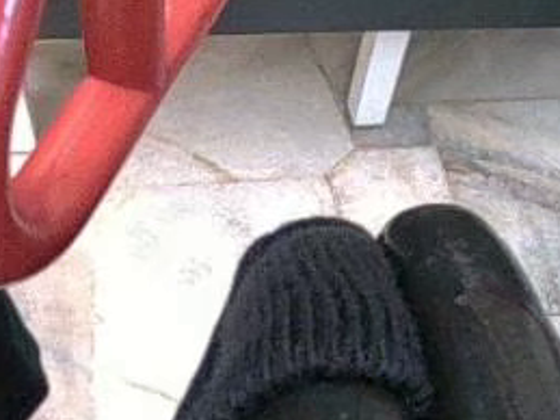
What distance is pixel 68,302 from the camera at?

approx. 33.3 inches

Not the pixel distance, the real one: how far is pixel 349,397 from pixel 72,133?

approx. 1.2 inches

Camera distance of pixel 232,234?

approx. 35.8 inches

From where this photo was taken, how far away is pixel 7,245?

approx. 2.4 inches

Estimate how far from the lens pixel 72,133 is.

approx. 2.9 inches

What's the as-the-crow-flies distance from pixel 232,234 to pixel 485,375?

approx. 33.4 inches

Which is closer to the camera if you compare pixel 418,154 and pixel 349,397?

pixel 349,397

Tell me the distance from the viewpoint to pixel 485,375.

approx. 2.6 inches

